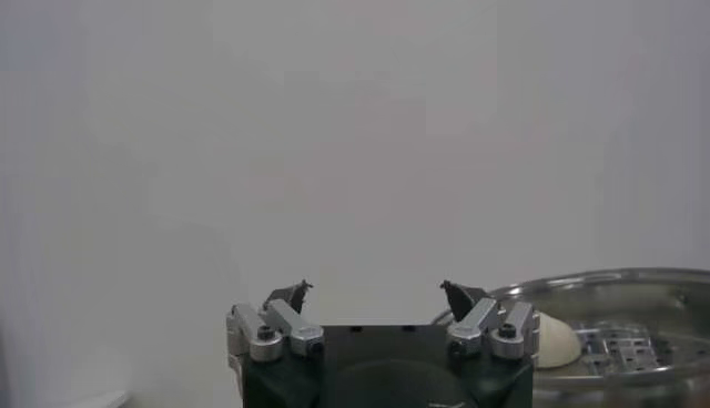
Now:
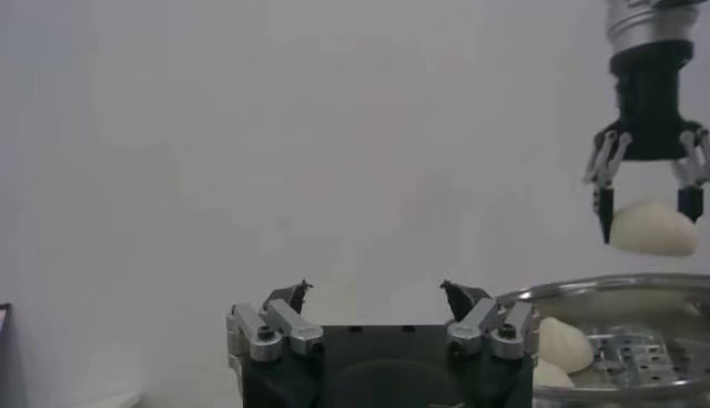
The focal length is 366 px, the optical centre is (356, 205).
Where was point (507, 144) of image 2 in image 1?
[497, 143]
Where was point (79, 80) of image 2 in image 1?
[66, 75]
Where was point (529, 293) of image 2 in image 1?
[519, 289]
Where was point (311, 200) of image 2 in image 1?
[301, 197]
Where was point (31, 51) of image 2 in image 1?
[16, 45]
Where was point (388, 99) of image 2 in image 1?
[379, 97]
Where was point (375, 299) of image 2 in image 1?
[366, 297]
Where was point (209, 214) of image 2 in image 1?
[198, 212]
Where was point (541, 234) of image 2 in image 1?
[530, 232]
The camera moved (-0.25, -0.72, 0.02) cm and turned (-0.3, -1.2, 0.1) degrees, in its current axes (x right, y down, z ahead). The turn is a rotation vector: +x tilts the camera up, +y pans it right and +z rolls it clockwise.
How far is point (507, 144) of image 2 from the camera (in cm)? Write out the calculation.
Same point in image 1: (497, 143)
Lens distortion: small
Corrected for the turn = (497, 143) rotated by (0.3, 1.2, -0.1) degrees = (506, 140)
Shift in y = 140 - 144 = -4 px, too small to triangulate
Depth ~ 67.7 cm
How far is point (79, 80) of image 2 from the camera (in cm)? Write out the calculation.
Same point in image 1: (66, 75)
Lens distortion: small
Corrected for the turn = (66, 75) rotated by (0.3, 1.2, -0.1) degrees = (78, 75)
Shift in y = 75 - 80 = -5 px, too small to triangulate
Depth ~ 68.3 cm
